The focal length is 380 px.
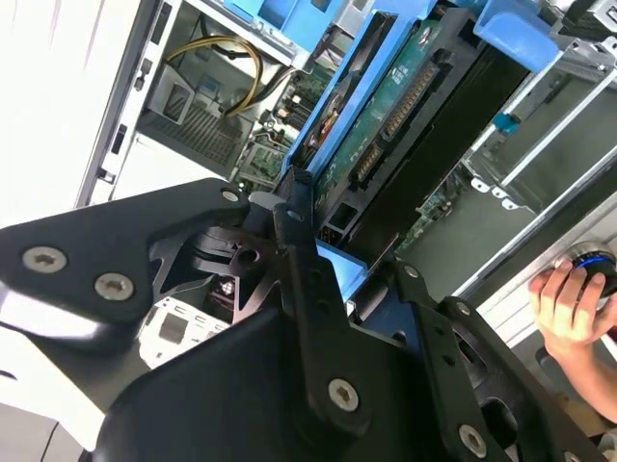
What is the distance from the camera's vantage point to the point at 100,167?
0.990ft

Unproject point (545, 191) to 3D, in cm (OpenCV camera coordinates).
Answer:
(21.3, -3.4, 33.8)

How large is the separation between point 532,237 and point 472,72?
26.5 centimetres

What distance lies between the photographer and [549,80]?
40.6 centimetres

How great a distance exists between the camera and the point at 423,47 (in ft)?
0.357

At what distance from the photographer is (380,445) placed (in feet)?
0.215

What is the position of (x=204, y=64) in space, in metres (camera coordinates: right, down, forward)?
(-0.109, -0.177, 0.408)

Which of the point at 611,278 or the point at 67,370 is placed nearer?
the point at 67,370

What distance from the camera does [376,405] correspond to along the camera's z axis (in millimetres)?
72

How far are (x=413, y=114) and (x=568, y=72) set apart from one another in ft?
1.290

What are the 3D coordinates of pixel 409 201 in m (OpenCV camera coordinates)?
(0.033, -0.009, 0.123)

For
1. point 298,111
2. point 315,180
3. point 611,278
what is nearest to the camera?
point 315,180

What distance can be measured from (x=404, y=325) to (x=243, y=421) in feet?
0.175

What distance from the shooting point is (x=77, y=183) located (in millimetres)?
306

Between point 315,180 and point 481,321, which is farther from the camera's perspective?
point 315,180

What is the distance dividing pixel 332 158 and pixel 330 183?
0.014 m

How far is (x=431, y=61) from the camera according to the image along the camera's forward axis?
0.105m

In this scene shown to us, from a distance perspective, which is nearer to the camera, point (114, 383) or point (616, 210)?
point (114, 383)

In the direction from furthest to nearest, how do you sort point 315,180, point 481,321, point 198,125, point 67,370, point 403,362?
point 198,125
point 315,180
point 481,321
point 403,362
point 67,370

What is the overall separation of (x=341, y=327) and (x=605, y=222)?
0.582 m

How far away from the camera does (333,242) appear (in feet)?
0.437

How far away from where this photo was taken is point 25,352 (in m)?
0.063

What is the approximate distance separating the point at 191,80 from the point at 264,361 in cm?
41.0
